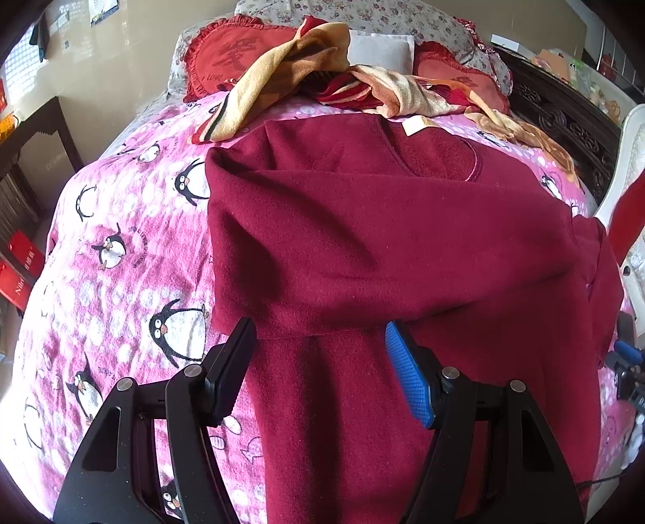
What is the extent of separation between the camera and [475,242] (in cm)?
17.2

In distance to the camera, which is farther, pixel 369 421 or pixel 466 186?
pixel 466 186

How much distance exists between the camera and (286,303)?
0.15 m

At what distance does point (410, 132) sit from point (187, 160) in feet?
0.76

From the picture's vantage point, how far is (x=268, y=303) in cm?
15.2

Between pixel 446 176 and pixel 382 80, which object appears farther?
pixel 382 80

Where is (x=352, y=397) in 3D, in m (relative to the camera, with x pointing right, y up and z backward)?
(0.020, -0.081, -0.135)

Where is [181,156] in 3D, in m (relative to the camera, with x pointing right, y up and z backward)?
(-0.146, 0.114, -0.218)

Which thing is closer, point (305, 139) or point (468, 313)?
point (468, 313)

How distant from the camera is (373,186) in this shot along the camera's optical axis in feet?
0.63

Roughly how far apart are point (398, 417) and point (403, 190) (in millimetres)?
170

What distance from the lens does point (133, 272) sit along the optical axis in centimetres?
17.1

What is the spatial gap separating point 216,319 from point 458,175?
0.23 m

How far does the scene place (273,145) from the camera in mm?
199

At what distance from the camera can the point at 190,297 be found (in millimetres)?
174

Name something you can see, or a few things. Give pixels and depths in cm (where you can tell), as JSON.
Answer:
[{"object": "dark carved headboard", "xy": [564, 117]}, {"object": "pink penguin blanket", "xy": [121, 250], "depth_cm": 18.2}]

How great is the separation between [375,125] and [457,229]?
127 millimetres

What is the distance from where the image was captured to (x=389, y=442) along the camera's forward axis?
11.7 centimetres
